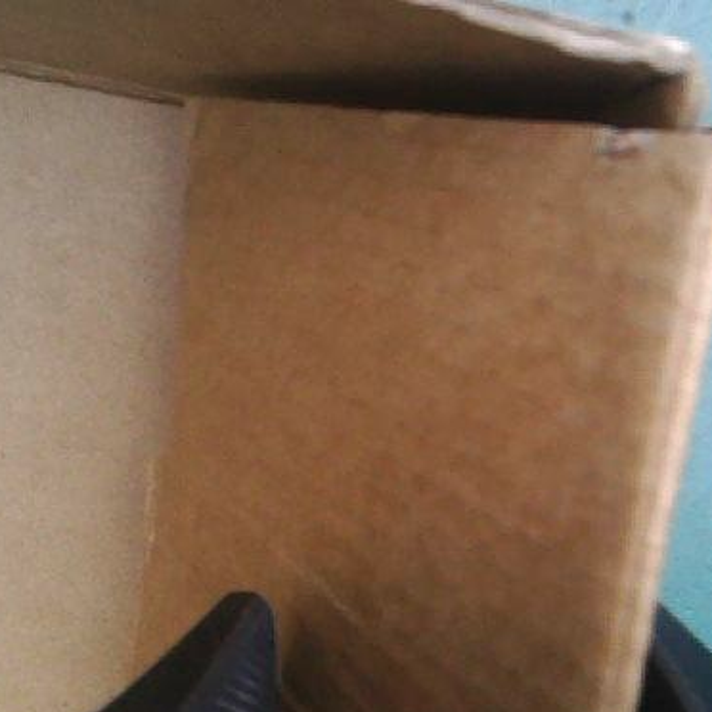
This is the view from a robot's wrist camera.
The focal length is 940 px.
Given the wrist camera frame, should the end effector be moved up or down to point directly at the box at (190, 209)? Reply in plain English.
Looks like up.

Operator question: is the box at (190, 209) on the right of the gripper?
No

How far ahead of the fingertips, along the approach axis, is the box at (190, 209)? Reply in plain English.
About 2.5 inches along the axis.

